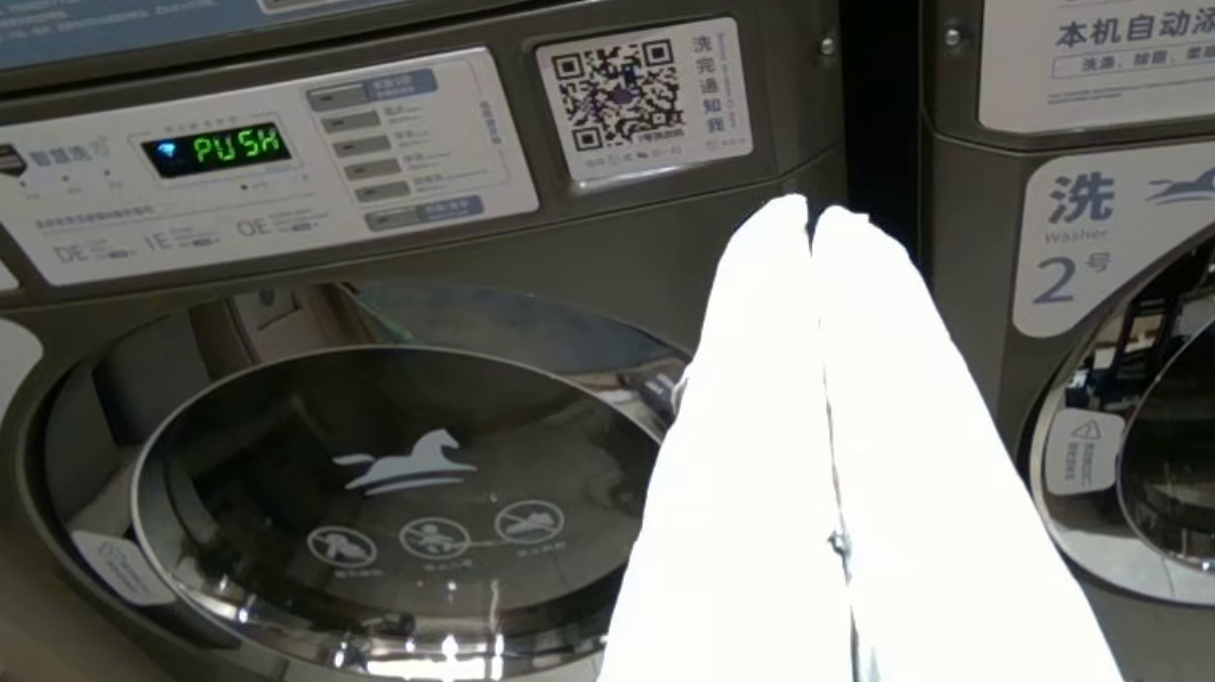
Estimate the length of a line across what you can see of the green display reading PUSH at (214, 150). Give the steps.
Physical span: about 6.8 cm
Edge pixels: (150, 161), (281, 140)
Span in pixels = sqrt((281 - 150)^2 + (161 - 140)^2) = 133 px
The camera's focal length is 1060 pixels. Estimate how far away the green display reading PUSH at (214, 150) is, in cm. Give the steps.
Distance = focal length * physical span / span in pixels = 1060 * 6.8 / 133 = 54.2 cm
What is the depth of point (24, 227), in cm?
55.0
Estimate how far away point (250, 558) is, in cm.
83.1
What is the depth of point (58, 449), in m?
0.710
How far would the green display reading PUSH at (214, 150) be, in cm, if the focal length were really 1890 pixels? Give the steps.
Distance = focal length * physical span / span in pixels = 1890 * 6.8 / 133 = 96.6 cm
